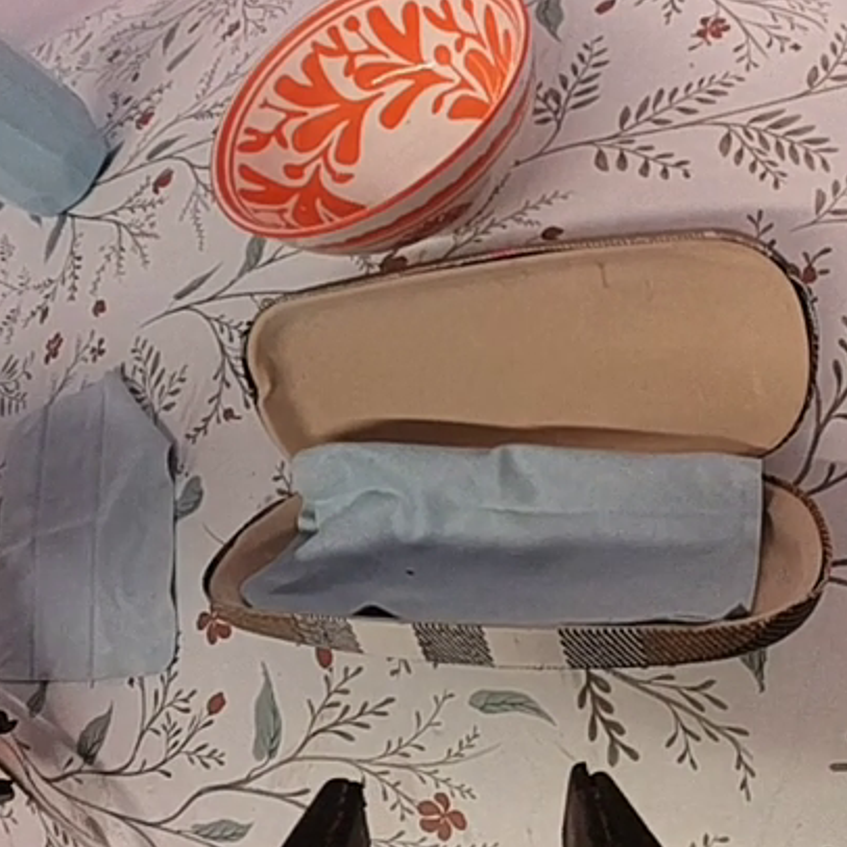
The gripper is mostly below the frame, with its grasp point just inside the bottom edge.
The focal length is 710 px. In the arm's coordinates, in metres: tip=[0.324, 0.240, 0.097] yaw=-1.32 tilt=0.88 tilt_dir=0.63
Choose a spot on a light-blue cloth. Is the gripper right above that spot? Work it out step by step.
Light-blue cloth: pixel (510, 535)
Going straight down, the gripper lands at: (606, 750)
Gap right in the image: about -0.019 m
Gap up in the image: about 0.059 m
Image right, in the arm's axes = (cos(yaw), sin(yaw)) = (cos(-1.32), sin(-1.32)) = (0.248, -0.969)
Image up, in the arm's axes = (-sin(yaw), cos(yaw)) = (0.969, 0.248)
Move = gap right * image right + gap up * image up = -0.019 * (0.248, -0.969) + 0.059 * (0.969, 0.248) = (0.052, 0.033) m
Target = tip + move = (0.324, 0.240) + (0.052, 0.033) = (0.376, 0.273) m
Length of the move = sqrt(0.052^2 + 0.033^2) = 0.062 m
Lined up (within 0.02 m)? 0.062 >= 0.02, so no
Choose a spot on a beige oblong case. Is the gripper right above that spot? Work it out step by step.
Beige oblong case: pixel (668, 343)
Going straight down, the gripper lands at: (606, 750)
Gap right in the image: about 0.030 m
Gap up in the image: about 0.099 m
Image right, in the arm's axes = (cos(yaw), sin(yaw)) = (cos(-1.32), sin(-1.32)) = (0.248, -0.969)
Image up, in the arm's axes = (-sin(yaw), cos(yaw)) = (0.969, 0.248)
Move = gap right * image right + gap up * image up = 0.030 * (0.248, -0.969) + 0.099 * (0.969, 0.248) = (0.103, -0.005) m
Target = tip + move = (0.324, 0.240) + (0.103, -0.005) = (0.427, 0.235) m
Length of the move = sqrt(0.103^2 + (-0.005)^2) = 0.103 m
Lined up (within 0.02 m)? 0.103 >= 0.02, so no
